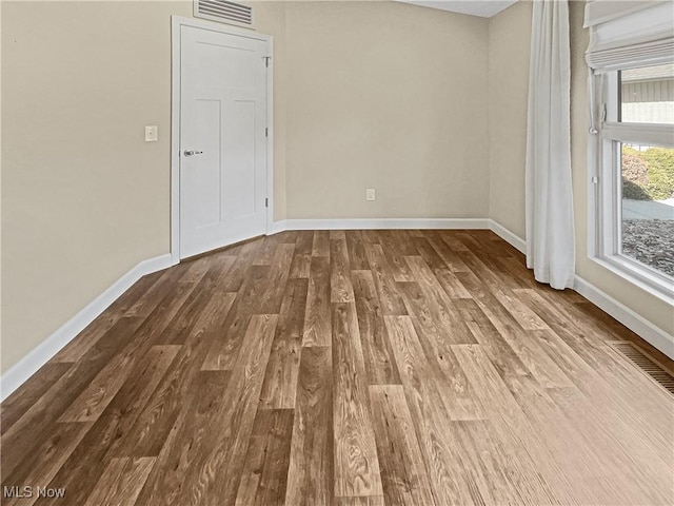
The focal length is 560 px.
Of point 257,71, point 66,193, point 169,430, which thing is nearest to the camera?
point 169,430

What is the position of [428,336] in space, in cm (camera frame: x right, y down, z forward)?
(50, 46, 308)

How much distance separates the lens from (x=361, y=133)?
6.18m

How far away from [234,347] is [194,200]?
228 centimetres

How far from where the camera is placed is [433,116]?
617 cm

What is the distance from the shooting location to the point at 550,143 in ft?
12.9

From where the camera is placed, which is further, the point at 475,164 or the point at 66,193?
the point at 475,164

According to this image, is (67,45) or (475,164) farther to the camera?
(475,164)

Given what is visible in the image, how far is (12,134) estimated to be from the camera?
253cm

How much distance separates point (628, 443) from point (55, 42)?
3.24m

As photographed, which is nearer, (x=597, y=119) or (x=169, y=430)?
(x=169, y=430)

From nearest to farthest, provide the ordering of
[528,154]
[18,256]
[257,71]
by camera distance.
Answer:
1. [18,256]
2. [528,154]
3. [257,71]

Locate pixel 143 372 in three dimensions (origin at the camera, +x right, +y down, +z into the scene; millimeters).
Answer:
(-909, 562, 2645)

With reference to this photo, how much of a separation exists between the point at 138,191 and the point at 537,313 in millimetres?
2905

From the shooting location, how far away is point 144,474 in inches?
72.6

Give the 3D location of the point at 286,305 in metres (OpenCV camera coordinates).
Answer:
(-0.32, 0.34, 3.63)

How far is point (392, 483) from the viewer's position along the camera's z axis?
1.80 metres

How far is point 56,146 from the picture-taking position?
2.95 m

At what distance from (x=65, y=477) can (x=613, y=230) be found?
3341mm

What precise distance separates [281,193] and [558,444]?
4.55m

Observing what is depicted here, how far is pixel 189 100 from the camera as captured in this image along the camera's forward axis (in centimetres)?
473

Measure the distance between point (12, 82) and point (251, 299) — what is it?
1855mm

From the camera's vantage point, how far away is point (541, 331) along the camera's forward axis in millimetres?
3145
